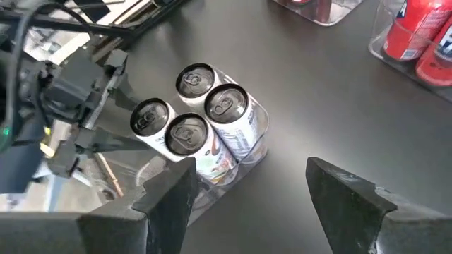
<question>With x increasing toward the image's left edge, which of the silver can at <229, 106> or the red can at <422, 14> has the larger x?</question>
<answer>The silver can.</answer>
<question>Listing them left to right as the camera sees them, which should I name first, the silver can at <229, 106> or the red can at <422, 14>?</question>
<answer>The silver can.</answer>
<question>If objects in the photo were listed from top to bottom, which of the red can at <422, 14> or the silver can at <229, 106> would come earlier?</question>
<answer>The red can.</answer>
